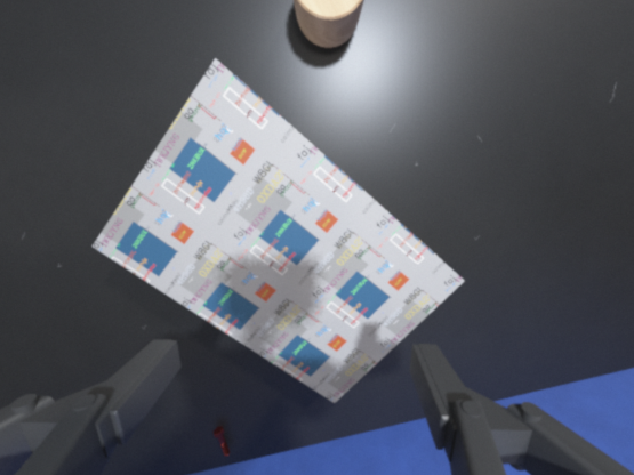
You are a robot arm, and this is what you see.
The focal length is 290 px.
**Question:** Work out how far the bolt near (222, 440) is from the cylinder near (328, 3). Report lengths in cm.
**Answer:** 30.9 cm

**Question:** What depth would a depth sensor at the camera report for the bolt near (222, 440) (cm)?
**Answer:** 24.6 cm

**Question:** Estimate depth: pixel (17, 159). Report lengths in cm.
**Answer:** 19.1 cm

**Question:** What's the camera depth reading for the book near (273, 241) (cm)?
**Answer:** 16.6 cm

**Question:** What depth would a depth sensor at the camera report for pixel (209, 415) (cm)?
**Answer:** 24.6 cm

